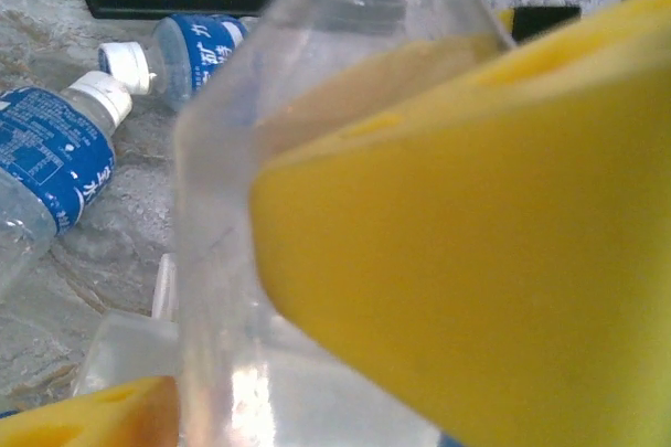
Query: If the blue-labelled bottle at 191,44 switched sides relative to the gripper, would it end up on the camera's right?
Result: yes
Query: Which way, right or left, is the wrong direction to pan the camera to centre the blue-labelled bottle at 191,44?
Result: right
